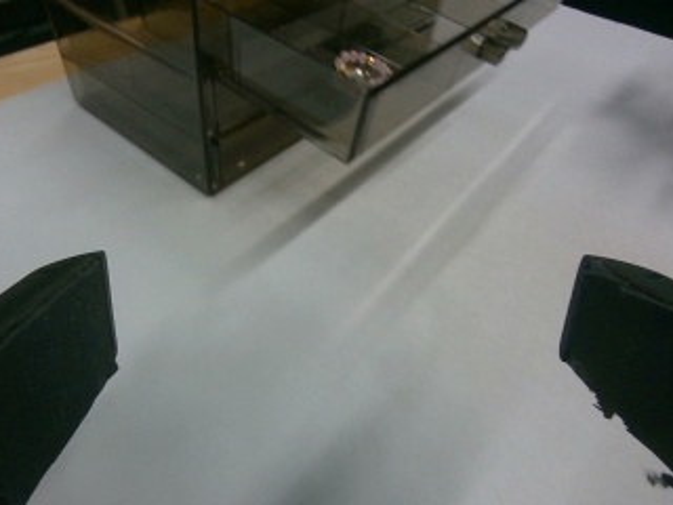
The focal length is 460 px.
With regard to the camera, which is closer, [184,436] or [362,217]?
[184,436]

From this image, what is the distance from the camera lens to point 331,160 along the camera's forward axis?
0.918 feet

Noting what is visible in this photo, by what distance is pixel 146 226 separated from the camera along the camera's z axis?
8.87 inches

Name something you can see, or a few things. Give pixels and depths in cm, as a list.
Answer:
- small handle [491,38]: 21.9 cm

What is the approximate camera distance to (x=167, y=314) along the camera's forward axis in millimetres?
194

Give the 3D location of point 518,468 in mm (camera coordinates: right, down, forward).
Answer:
(67, 80, 174)

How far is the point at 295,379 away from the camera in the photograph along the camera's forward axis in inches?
7.22

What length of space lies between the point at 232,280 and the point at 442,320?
0.323ft

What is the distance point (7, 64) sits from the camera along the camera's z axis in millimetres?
341

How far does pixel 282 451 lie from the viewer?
0.540 feet

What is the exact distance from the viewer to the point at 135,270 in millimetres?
207

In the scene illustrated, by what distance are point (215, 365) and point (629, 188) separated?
0.272 m

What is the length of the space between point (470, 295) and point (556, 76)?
10.19 inches

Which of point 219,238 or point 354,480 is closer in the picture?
point 354,480

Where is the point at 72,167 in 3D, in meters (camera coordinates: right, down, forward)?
(-0.150, -0.049, 0.246)

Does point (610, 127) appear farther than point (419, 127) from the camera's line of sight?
Yes

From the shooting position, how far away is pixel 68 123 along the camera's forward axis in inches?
10.69

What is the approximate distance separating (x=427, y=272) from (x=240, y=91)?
0.123 meters
